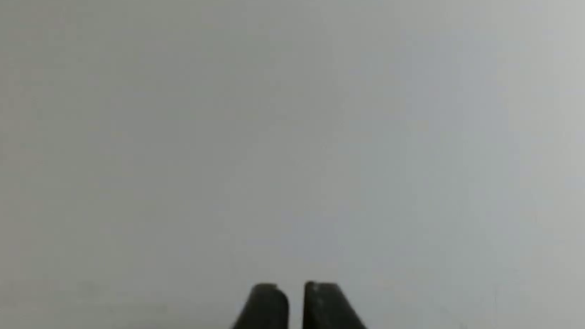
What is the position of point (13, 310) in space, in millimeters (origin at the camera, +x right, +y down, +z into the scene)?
(-328, 171, 753)

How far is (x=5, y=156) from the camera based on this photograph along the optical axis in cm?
73.7

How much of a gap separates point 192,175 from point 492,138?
1.159 feet

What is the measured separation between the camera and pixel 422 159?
2.472 feet

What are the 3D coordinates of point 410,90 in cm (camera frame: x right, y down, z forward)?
(13.8, -8.6, 74.9)

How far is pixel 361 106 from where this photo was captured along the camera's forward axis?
74.7 cm

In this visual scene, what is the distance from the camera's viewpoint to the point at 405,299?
0.761 meters

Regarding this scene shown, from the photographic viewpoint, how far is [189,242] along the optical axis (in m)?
0.748

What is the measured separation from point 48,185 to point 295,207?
11.31 inches

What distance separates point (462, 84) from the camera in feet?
2.467

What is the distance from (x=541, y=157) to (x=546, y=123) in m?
0.040

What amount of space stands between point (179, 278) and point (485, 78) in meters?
0.427

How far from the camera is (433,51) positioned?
747 mm

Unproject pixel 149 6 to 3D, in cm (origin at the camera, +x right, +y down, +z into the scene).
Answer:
(-16.2, -17.9, 72.8)

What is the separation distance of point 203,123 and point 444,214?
301mm

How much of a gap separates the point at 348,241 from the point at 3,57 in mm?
448

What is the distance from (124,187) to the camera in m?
0.741

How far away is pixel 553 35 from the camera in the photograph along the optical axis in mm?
752
